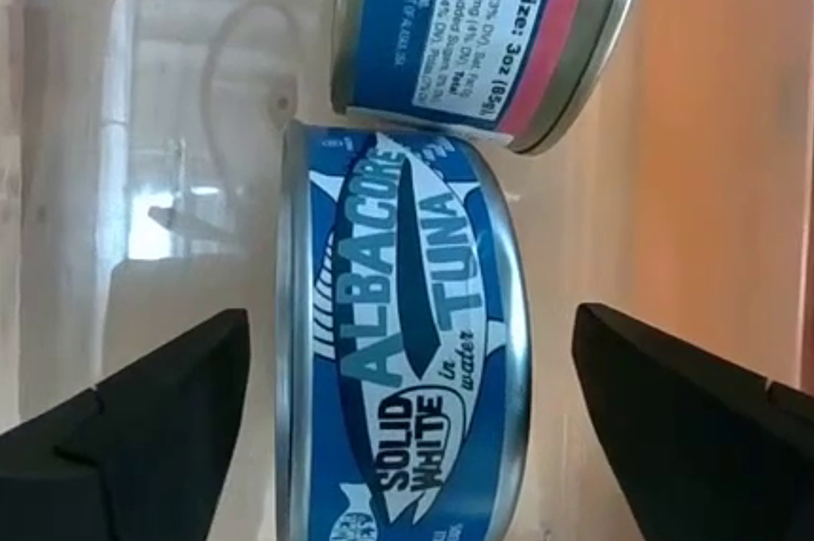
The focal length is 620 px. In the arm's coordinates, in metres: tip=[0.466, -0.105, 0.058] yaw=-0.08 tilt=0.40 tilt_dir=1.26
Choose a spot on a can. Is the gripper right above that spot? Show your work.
Can: at (402, 420)
Where the gripper would land: (427, 342)
Gap right in the image ≈ -0.008 m
Gap up in the image ≈ -0.008 m
Image right, in the arm's axes = (cos(yaw), sin(yaw)) = (cos(-0.08), sin(-0.08)) = (0.997, -0.080)
Image up, in the arm's axes = (-sin(yaw), cos(yaw)) = (0.080, 0.997)
Move = gap right × image right + gap up × image up = -0.008 × (0.997, -0.080) + (-0.008) × (0.080, 0.997) = (-0.009, -0.007) m
Target = tip + move = (0.466, -0.105) + (-0.009, -0.007) = (0.457, -0.112) m
Distance to move = √((-0.009)² + (-0.007)²) = 0.011 m
Lined up (within 0.02 m)? 0.011 < 0.02, so yes
